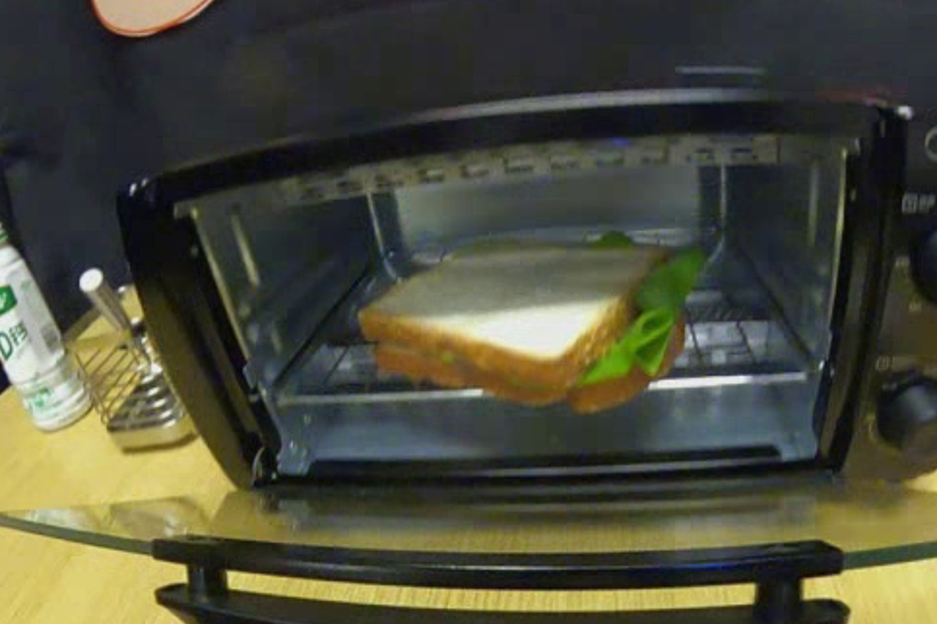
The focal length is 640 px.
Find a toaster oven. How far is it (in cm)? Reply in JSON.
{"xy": [839, 198], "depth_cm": 18.4}
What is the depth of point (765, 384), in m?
0.261
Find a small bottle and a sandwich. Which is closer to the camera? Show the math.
Small bottle: at (12, 309), depth: about 35.2 cm
Sandwich: at (538, 324), depth: about 22.0 cm
Depths: 22.0 < 35.2
Closer: sandwich
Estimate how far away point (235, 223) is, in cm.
23.5
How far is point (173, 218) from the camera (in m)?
0.204
